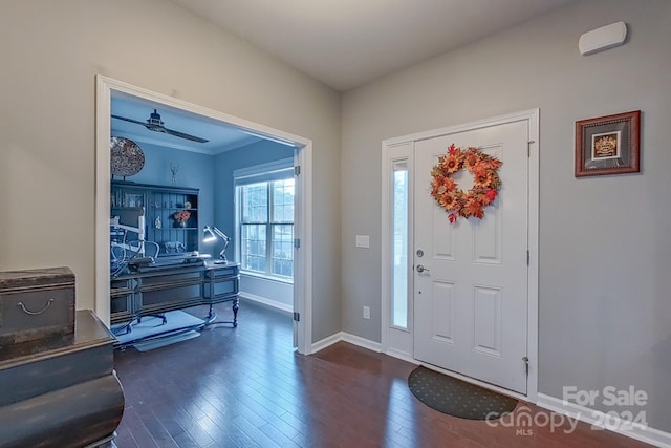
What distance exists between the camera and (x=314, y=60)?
9.41 ft

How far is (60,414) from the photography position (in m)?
1.20

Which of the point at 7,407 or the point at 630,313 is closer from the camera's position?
the point at 7,407

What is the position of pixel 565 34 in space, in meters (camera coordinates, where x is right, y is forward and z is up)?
(1.57, 2.15, 1.30)

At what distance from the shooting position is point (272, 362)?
2.92 m

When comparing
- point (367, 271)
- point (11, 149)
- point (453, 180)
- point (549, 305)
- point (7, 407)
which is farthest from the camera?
point (367, 271)

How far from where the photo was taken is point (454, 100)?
8.80ft

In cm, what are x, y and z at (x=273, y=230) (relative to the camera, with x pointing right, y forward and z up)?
(-100, 505, -10)

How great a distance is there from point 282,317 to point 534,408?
302 cm

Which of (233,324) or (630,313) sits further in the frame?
(233,324)

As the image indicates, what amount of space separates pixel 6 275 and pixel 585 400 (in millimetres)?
3301

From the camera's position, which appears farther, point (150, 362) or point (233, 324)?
point (233, 324)

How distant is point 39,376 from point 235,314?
9.29ft

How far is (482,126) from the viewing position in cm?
252

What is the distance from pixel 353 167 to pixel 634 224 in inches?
90.3

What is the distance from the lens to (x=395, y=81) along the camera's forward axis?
10.1 feet

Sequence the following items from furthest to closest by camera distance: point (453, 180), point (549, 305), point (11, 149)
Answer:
point (453, 180) > point (549, 305) > point (11, 149)

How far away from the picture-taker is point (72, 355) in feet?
4.09

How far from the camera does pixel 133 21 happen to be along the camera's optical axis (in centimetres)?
196

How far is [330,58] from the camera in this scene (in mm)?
2826

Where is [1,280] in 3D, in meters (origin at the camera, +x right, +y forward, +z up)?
(-1.32, 1.24, -0.22)

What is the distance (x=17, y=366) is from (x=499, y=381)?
9.34 ft

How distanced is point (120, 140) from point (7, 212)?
2.72 m
